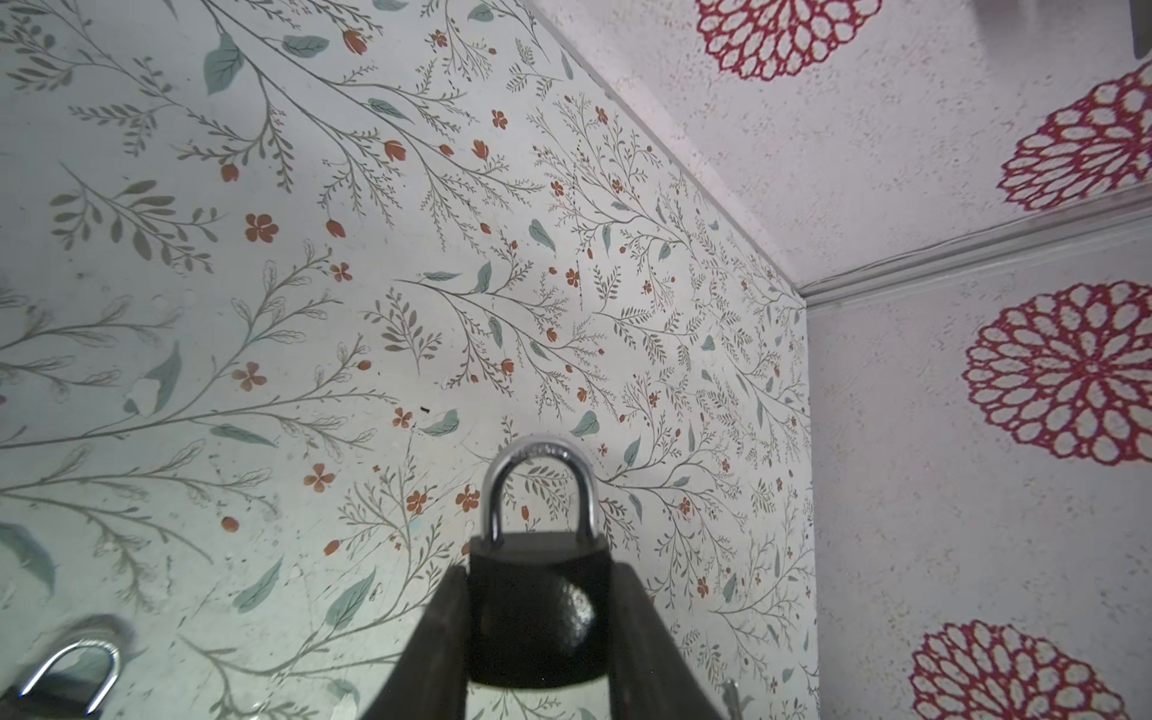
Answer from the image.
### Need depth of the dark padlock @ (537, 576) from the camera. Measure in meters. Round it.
0.08 m.

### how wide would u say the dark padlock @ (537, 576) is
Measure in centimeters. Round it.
3 cm.

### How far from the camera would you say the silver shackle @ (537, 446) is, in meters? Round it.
0.09 m.

